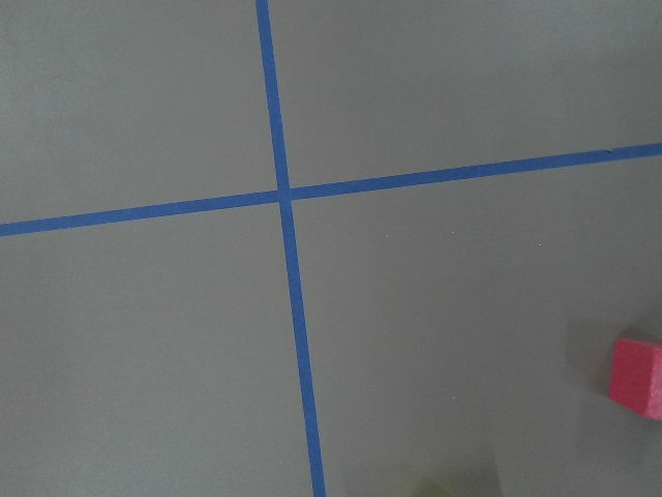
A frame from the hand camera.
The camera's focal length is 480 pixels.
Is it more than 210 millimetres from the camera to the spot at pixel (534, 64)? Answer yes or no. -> Yes.
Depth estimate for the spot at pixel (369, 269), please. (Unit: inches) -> 15.5 inches.
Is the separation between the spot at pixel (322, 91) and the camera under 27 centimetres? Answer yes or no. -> No.
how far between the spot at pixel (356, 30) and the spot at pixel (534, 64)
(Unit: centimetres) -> 14.8 centimetres.
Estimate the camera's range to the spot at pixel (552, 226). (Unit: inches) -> 15.3 inches.
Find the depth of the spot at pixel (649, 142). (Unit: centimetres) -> 38.7 centimetres.
